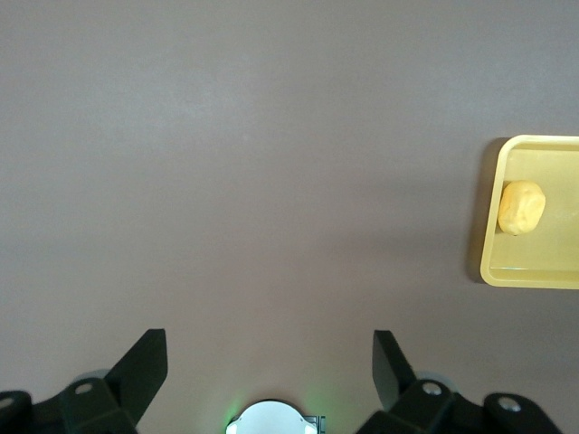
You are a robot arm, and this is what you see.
Prompt: What's the z-distance of the potato @ (520, 206) from the camera? Measure in centimetres. Format: JSON
Response: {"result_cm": 55.0}

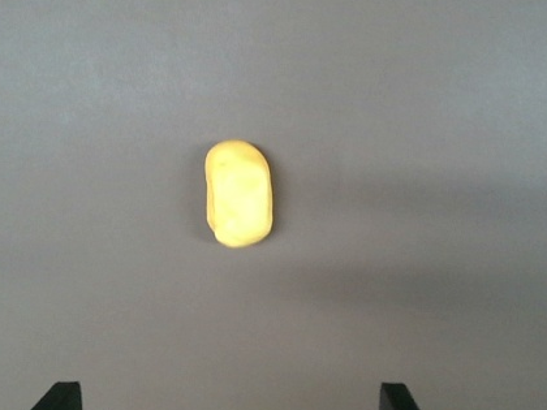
Prompt: What's the z-distance of the potato @ (238, 193) from the camera? Measure in centimetres. Format: JSON
Response: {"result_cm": 39.5}

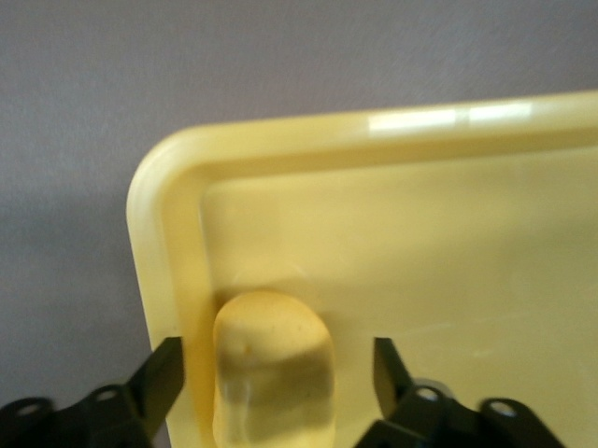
Prompt: What's the z-distance of the tray @ (392, 136) from the camera? Measure in centimetres. Format: JSON
Response: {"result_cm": 16.3}

